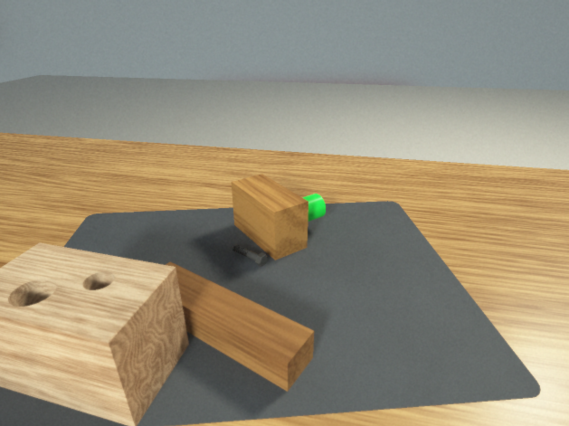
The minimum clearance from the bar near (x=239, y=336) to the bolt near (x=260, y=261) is 51 mm.
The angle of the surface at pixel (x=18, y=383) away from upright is 0°.
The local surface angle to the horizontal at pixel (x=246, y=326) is 0°.
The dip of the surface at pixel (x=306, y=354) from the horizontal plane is 90°.
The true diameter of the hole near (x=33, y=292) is 20 mm.
